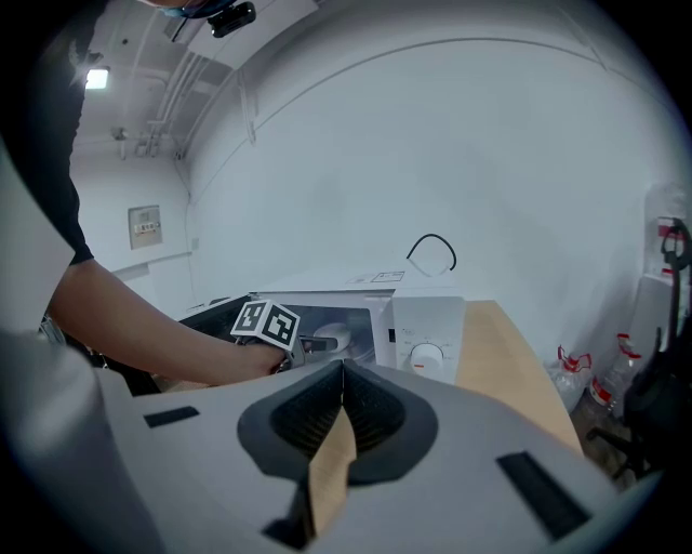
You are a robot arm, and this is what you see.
Q1. Locate the control knob with one point.
A1. 428,354

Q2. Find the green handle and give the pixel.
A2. I'd need a view that shows the green handle, and this one doesn't.

